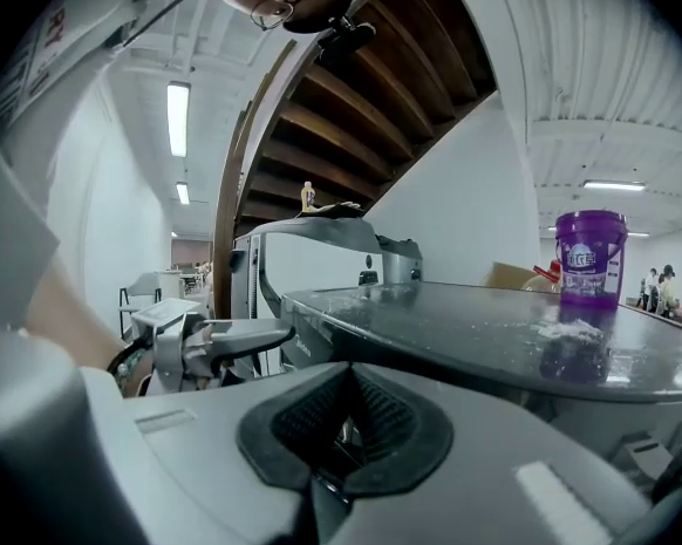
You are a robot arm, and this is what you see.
Can you estimate how far point (428, 233) is from point (213, 178) (m)? Answer in a sentence.
Going straight from point (213, 178) to point (428, 233) covers 3.59 meters.
dist point (456, 273) to point (399, 236) (m)? Answer in a sentence.
Between point (456, 273) and point (399, 236), the distance is 0.61 meters.
Which one is more in the foreground, point (428, 233) or point (213, 178)? Answer in a sentence.
From the camera's viewpoint, the closer of point (428, 233) and point (213, 178) is point (428, 233).
ok so point (341, 231) and point (399, 236), which one is further away from the camera in this shot
Answer in a sentence.
Between point (341, 231) and point (399, 236), the more distant from the lens is point (399, 236).
Point (341, 231) from point (438, 130), distance (m)? Answer in a sentence.
Taking depth into account, point (341, 231) and point (438, 130) are 1.55 meters apart.
point (456, 273) or point (263, 211) nearer to camera
Answer in a sentence.
From the camera's viewpoint, the closer of point (456, 273) and point (263, 211) is point (456, 273).
In this photo, does point (438, 130) lie less than 0.5 meters from the point the shot was taken from? (yes/no)
No
